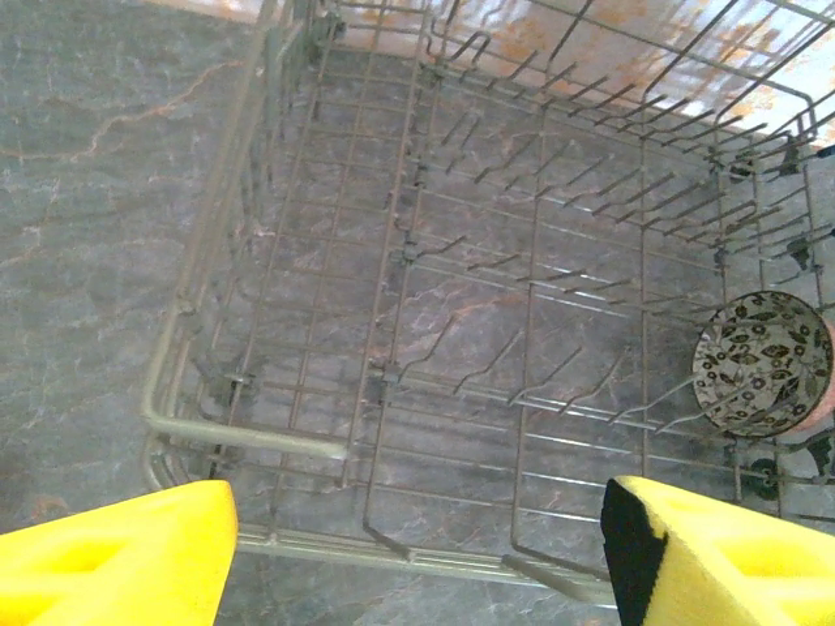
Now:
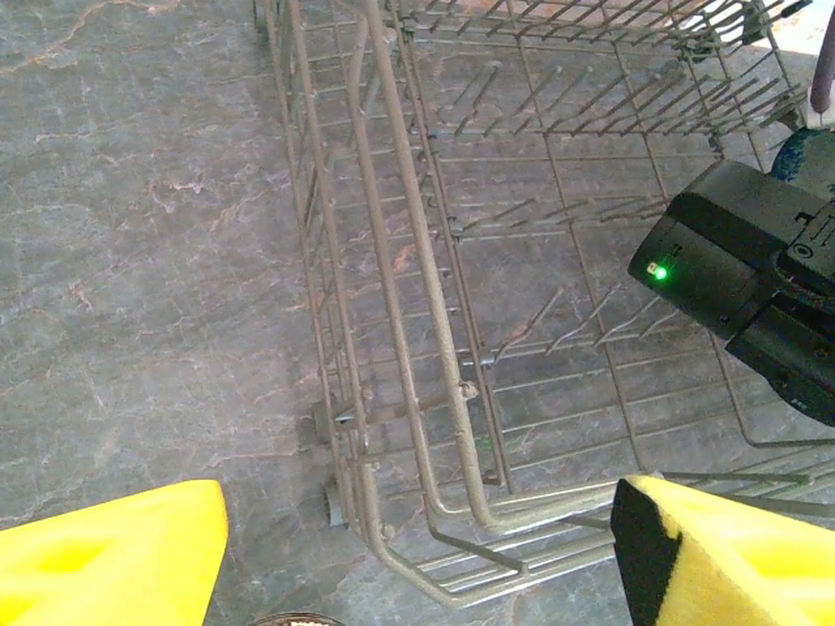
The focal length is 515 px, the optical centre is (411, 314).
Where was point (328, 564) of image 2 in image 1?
[347, 600]
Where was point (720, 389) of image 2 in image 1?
[748, 487]
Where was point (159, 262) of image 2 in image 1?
[236, 300]
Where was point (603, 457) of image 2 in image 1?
hidden
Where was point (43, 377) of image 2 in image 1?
[125, 391]
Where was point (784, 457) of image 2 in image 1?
hidden
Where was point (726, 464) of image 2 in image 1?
hidden
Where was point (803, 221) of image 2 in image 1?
moved
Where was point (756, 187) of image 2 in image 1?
moved
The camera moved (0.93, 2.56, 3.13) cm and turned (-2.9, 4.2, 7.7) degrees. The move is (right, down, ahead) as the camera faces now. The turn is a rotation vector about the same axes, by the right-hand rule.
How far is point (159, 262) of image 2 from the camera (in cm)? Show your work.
In image 1: (236, 300)
Lens distortion: small
Without the rotation = (236, 300) rotated by (2.9, -4.2, -7.7) degrees = (190, 300)
Disparity in y = 300 − 262 = 38 px
Pixels from centre = 300 − 314 = -14 px
Depth = (focal length × move down − pixels from centre × move ahead) / disparity = (515 × 2.56 − (-14) × 3.13) / 38 = (1318.4 − (-43.82)) / 38 = 1362.22 / 38 = 35.8 cm
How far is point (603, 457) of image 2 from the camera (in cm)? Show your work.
In image 1: hidden, so can't triangulate
Depth by eye ≈ 41.0 cm
